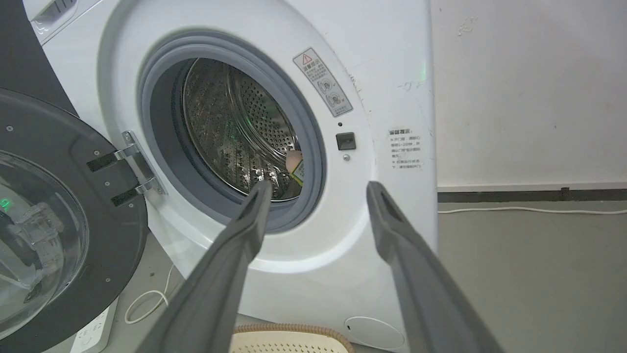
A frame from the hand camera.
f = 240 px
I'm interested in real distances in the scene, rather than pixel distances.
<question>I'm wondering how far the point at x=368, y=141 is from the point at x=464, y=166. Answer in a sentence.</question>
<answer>The direct distance between the point at x=464, y=166 and the point at x=368, y=141 works out to 65.4 centimeters.</answer>
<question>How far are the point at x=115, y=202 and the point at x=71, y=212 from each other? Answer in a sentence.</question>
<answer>A straight line from the point at x=115, y=202 to the point at x=71, y=212 would be 6.5 centimeters long.</answer>
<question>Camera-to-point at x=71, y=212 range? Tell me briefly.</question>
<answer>The point at x=71, y=212 is at a depth of 39.8 centimeters.</answer>
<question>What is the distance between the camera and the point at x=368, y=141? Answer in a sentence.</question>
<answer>The point at x=368, y=141 has a depth from the camera of 28.3 centimeters.</answer>
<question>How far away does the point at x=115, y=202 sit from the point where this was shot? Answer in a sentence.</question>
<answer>Seen from the camera, the point at x=115, y=202 lies at a depth of 43.6 centimeters.</answer>
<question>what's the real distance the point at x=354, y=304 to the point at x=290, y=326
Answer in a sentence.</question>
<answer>In the real scene, the point at x=354, y=304 and the point at x=290, y=326 are separated by 13.5 centimeters, point to point.</answer>
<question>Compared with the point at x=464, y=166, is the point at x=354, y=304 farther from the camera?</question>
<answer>No</answer>
